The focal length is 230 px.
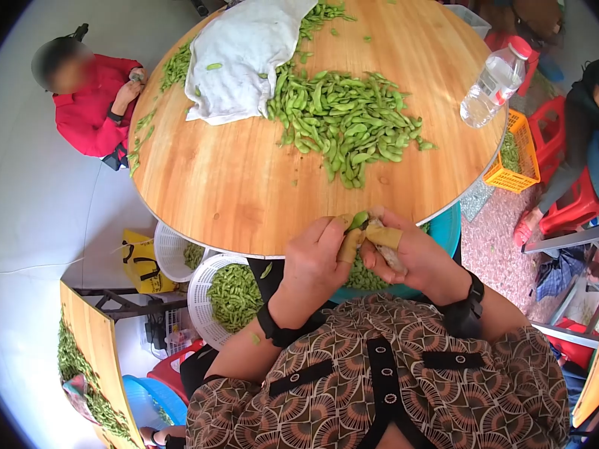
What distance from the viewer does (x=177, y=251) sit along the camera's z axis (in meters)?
1.188

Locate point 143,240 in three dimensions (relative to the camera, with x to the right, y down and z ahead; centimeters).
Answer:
(-88.0, 9.5, 107.9)

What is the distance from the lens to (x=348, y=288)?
516 millimetres

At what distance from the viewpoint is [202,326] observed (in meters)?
0.901

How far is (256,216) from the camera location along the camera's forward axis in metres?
0.390

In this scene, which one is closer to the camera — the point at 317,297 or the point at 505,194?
the point at 317,297

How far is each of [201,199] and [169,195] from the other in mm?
99

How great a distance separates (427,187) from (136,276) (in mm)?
1240

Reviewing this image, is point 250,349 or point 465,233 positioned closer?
point 250,349

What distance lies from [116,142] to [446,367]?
1.140 metres

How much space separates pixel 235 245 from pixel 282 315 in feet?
0.536

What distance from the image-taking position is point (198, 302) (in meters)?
0.949

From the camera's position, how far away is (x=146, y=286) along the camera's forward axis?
0.952 metres

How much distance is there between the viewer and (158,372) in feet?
2.373

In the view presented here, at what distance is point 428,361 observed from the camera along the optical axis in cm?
17.4

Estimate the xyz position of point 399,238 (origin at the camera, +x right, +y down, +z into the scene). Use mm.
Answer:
(111, 16, 240)

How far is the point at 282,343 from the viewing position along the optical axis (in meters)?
0.287

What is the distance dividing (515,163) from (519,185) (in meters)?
0.166

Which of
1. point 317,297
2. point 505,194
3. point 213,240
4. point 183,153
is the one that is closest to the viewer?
point 317,297

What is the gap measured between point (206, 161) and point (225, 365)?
1.252 feet

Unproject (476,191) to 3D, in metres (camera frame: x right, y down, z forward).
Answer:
(0.960, -0.174, 0.975)

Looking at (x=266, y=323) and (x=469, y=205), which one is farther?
(x=469, y=205)

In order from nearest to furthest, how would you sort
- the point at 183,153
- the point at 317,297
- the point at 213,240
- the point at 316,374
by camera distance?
the point at 316,374 → the point at 317,297 → the point at 213,240 → the point at 183,153
